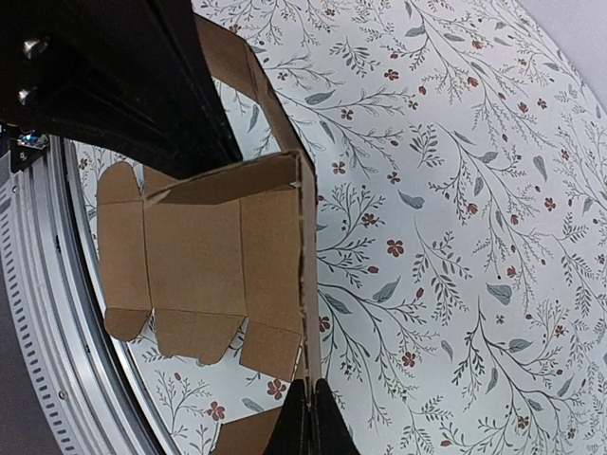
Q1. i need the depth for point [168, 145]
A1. Approximately 0.084 meters.

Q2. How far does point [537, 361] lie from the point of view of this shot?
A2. Approximately 0.258 meters.

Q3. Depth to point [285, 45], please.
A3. Approximately 0.347 meters.

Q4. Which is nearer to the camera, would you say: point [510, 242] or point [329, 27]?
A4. Point [510, 242].

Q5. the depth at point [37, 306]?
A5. Approximately 0.283 meters.

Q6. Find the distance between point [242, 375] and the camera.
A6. Approximately 0.268 meters.

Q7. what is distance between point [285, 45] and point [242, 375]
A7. Approximately 0.363 meters.

